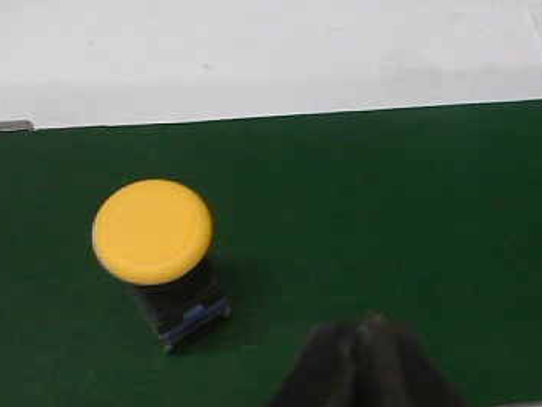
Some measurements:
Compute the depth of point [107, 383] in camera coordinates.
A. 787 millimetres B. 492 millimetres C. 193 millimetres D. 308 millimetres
D
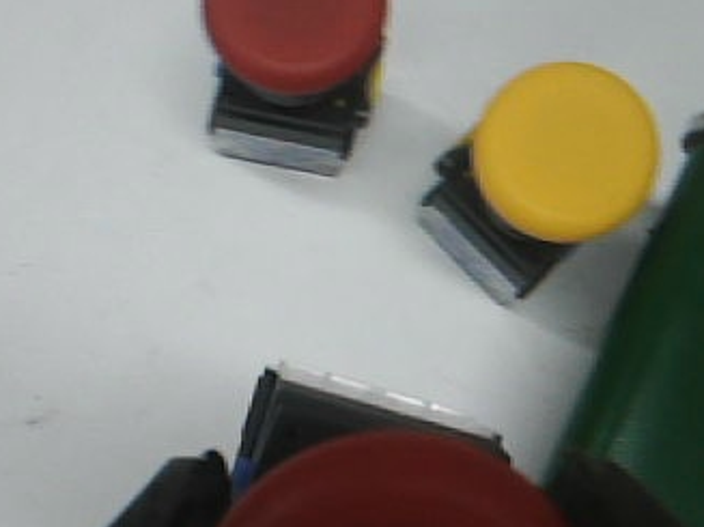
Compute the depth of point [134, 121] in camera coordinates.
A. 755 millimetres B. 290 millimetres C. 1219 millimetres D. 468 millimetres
B
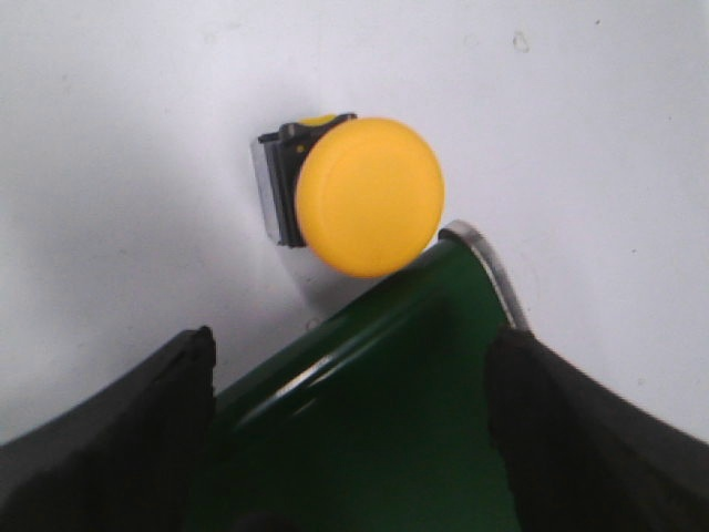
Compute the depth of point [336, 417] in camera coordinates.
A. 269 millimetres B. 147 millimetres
B
